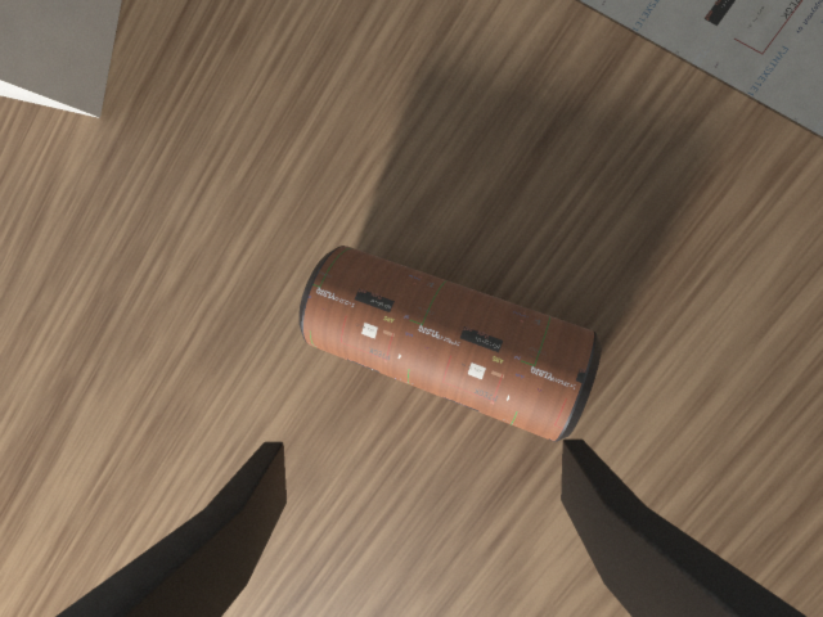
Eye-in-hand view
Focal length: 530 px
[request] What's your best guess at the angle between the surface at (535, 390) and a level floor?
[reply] 7°
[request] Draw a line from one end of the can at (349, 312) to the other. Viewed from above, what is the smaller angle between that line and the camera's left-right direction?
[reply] 19°
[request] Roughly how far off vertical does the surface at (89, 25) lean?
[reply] 0°
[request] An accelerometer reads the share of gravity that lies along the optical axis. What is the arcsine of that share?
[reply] 76°
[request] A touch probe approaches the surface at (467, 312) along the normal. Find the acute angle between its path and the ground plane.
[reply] 49°
